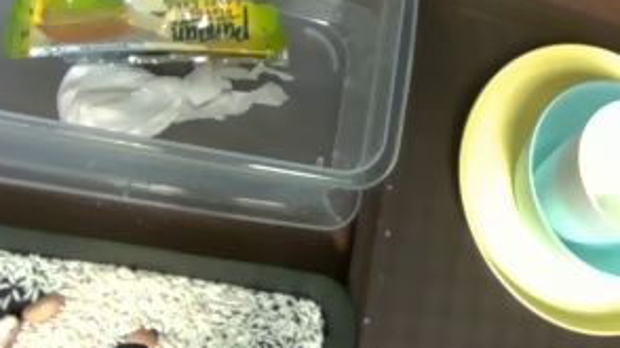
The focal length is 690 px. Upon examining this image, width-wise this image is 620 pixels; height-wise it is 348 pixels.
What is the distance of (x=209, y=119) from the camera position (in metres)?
0.390

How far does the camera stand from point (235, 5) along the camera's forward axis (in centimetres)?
40.3

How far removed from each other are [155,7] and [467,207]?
0.209 m

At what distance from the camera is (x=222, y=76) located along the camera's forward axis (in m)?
0.386

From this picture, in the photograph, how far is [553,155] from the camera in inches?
14.36

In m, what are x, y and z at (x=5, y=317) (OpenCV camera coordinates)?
(-0.139, 0.066, 0.361)

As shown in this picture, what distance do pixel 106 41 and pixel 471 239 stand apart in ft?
0.749

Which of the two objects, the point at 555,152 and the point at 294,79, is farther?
the point at 294,79

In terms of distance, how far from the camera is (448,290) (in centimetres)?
39.6

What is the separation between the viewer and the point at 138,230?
1.251ft

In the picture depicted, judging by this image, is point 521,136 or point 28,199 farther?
point 521,136

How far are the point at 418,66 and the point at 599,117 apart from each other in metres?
0.128

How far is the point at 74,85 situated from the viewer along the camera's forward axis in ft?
1.219

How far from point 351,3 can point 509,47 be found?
0.117m

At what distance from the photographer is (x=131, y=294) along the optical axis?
14.61 inches

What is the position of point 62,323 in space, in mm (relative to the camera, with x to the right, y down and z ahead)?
(-115, 71, 364)

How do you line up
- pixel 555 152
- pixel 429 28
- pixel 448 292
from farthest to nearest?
pixel 429 28 → pixel 448 292 → pixel 555 152

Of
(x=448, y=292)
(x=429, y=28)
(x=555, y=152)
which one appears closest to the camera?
(x=555, y=152)

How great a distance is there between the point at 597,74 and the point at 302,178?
24.7cm

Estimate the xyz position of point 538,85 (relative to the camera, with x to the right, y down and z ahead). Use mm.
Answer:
(149, -58, 428)

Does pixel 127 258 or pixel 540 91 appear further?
pixel 540 91

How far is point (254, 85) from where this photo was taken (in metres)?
0.393

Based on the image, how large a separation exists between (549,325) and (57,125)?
285mm
